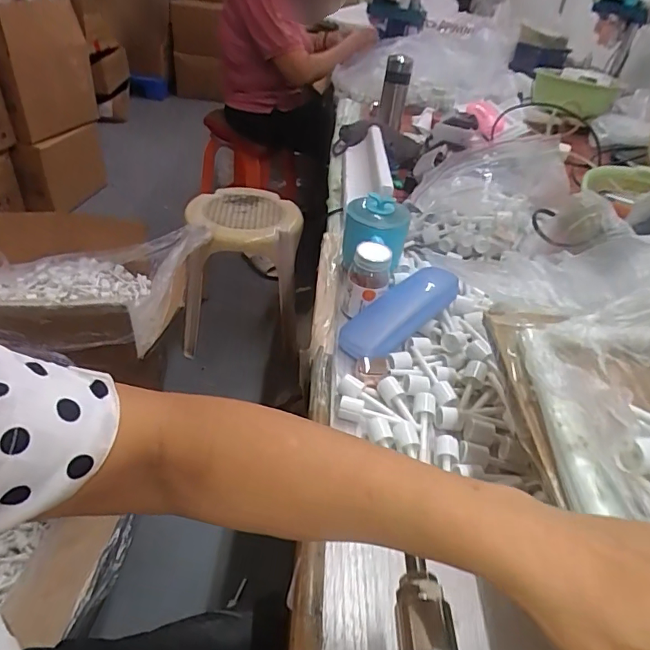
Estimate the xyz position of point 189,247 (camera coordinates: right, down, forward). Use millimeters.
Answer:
(-337, -194, 1199)

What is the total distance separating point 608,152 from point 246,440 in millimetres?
1352

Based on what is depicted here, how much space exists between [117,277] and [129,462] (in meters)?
1.09

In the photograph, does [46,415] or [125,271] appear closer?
[46,415]

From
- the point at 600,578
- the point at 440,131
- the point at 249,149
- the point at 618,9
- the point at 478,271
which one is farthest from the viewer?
the point at 249,149

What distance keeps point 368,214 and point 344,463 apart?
404 millimetres

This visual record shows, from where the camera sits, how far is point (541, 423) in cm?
31.8

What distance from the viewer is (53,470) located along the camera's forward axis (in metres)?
0.21

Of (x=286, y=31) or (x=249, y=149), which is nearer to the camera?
(x=286, y=31)

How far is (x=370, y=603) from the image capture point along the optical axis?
1.048 feet

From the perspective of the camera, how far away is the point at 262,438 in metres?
0.24

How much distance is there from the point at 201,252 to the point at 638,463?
1207 millimetres

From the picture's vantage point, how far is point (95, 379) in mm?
243

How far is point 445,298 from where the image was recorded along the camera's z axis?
0.53 metres

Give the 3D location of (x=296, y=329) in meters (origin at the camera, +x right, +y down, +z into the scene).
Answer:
(-0.101, 0.017, 1.694)

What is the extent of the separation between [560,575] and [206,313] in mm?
1647

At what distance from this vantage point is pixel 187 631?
433mm

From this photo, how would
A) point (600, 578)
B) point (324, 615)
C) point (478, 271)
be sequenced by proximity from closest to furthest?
point (600, 578)
point (324, 615)
point (478, 271)

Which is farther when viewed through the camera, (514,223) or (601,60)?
(601,60)

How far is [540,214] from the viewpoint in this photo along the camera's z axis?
2.132 feet

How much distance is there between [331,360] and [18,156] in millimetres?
2101

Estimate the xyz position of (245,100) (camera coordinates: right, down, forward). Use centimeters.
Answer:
(-30.7, -86.7, 185.2)

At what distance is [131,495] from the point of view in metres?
0.25
